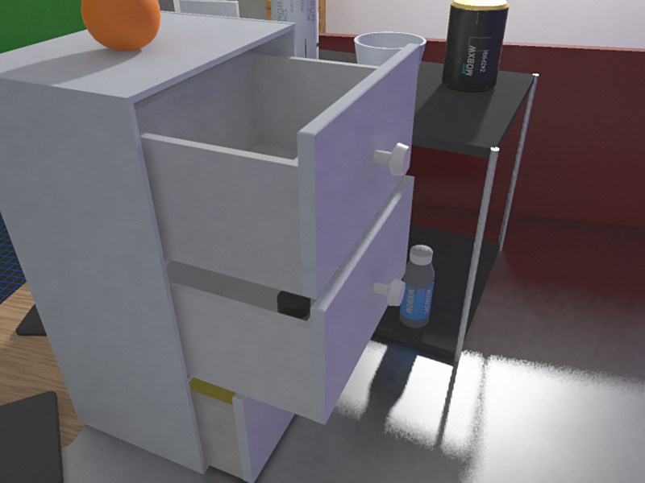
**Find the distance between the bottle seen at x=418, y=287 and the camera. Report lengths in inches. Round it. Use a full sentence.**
In camera coordinates, the bottle seen at x=418, y=287 has a depth of 30 inches.

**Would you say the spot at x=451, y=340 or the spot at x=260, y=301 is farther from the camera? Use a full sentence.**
In this photo, of the spot at x=451, y=340 and the spot at x=260, y=301, the more distant one is the spot at x=451, y=340.

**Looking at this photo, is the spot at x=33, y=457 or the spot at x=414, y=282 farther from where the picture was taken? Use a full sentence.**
Given the spot at x=33, y=457 and the spot at x=414, y=282, the farther one from the lens is the spot at x=414, y=282.

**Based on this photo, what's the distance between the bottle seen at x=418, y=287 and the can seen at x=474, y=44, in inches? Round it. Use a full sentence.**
The distance from the bottle seen at x=418, y=287 to the can seen at x=474, y=44 is 13 inches.

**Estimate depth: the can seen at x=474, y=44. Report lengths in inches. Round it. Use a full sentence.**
Measured from the camera, the can seen at x=474, y=44 is 28 inches away.

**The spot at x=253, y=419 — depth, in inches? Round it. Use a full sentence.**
The camera is separated from the spot at x=253, y=419 by 22 inches.

